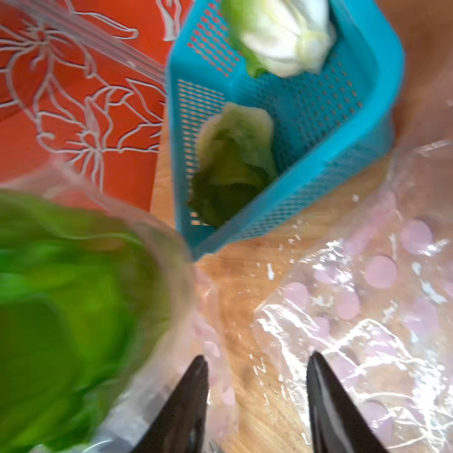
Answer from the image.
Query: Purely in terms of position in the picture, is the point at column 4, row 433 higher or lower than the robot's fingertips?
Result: lower
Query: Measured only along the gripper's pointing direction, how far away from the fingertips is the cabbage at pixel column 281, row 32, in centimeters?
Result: 25.0
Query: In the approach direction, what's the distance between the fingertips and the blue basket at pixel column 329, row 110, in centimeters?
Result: 25.2
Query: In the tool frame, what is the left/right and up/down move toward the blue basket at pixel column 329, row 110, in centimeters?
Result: right 7.7; up 6.5
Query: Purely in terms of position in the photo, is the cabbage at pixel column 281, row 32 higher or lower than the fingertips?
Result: higher
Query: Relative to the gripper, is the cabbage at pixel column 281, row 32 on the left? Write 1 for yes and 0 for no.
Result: 0
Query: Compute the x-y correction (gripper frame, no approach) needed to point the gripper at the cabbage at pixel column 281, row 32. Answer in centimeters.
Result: right 1.9; up 13.3
